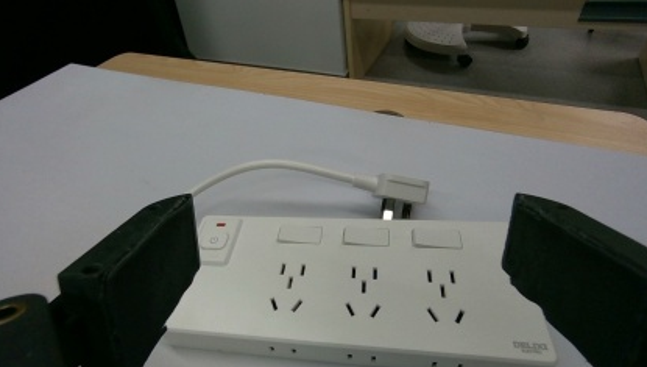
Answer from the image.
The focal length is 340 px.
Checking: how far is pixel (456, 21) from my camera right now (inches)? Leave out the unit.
50.9
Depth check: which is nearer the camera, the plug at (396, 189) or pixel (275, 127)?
plug at (396, 189)
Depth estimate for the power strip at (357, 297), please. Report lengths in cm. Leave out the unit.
19.3
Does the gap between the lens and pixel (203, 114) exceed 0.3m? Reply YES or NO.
YES
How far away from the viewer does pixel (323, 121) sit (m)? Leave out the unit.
0.366
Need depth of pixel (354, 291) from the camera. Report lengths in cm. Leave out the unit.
19.6
